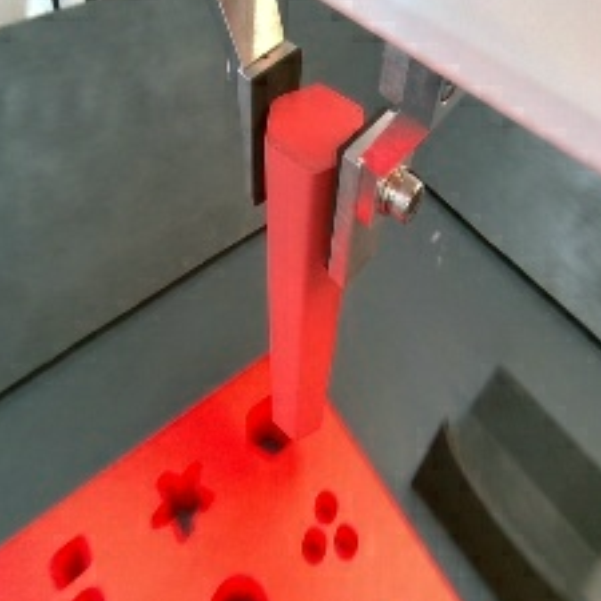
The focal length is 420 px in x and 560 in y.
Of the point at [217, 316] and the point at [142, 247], the point at [142, 247] is higher.
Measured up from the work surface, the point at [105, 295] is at 22 millimeters.
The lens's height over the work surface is 318 millimeters.
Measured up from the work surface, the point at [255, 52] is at 261 millimeters.
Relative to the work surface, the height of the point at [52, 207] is 78 millimeters.
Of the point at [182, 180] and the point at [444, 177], the point at [444, 177] is lower.
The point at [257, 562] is 48 millimeters above the work surface.
